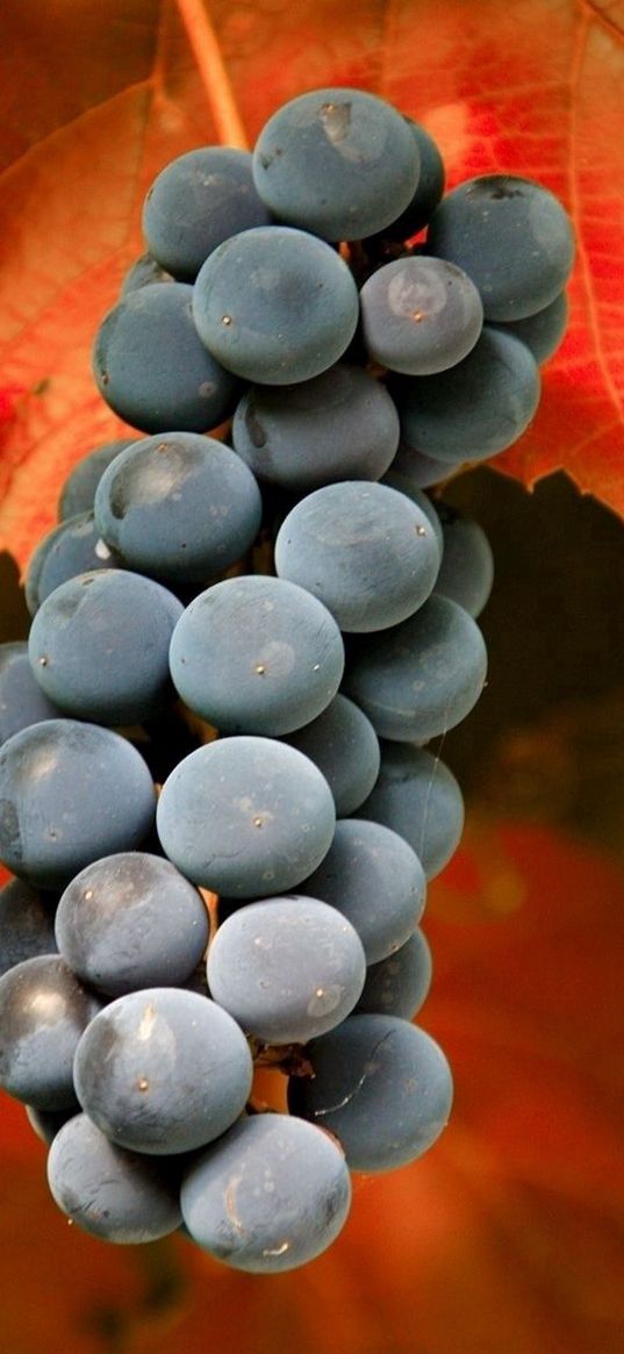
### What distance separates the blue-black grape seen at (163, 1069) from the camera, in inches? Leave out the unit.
7.0

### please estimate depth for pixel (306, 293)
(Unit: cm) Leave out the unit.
20.3

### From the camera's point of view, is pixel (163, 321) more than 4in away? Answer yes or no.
Yes.

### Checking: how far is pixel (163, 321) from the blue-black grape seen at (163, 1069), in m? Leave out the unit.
0.077

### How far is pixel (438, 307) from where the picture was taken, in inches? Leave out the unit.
8.3

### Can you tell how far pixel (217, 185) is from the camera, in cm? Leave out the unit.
21.6

